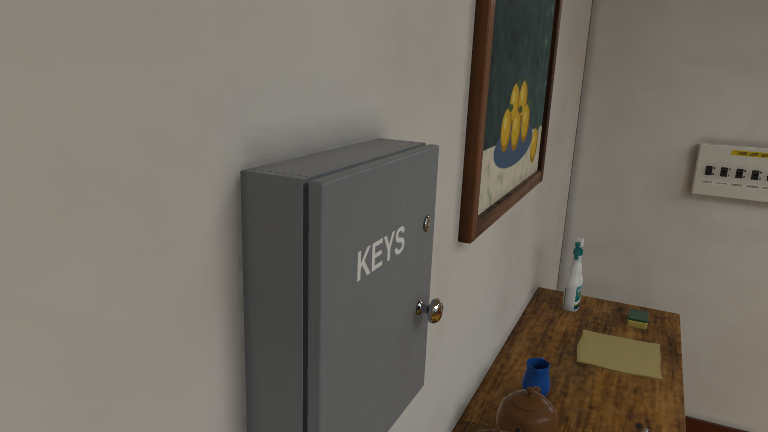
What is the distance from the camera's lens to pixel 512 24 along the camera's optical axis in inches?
52.05

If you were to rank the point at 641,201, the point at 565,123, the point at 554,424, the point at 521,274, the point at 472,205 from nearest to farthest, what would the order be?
1. the point at 472,205
2. the point at 554,424
3. the point at 521,274
4. the point at 565,123
5. the point at 641,201

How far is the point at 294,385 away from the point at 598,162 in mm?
2453

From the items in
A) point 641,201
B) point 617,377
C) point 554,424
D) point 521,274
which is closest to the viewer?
point 554,424

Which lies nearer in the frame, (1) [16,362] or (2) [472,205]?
(1) [16,362]

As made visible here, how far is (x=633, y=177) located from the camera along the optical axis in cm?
268.0

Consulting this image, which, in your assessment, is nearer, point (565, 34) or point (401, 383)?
point (401, 383)

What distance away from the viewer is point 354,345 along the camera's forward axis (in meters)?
0.618

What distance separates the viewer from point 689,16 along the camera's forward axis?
2.449 metres

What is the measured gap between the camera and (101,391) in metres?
0.436

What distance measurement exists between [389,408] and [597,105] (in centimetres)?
229.4

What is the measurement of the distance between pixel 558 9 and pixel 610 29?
99.2cm

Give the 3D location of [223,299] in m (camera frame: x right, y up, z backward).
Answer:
(-0.152, -0.079, -0.551)

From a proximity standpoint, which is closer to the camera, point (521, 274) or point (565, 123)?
point (521, 274)

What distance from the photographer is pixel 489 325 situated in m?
1.636

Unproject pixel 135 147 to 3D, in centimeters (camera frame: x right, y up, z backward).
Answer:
(-18.4, 5.1, -43.2)

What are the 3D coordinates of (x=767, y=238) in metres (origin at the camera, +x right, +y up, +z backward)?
(1.648, -0.097, -2.505)

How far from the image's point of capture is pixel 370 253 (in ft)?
2.037

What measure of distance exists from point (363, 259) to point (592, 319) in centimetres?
168.9

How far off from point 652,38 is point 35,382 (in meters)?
2.700

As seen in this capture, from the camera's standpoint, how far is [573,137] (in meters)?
2.696

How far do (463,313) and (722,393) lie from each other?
6.689 ft

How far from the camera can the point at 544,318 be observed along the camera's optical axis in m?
2.069
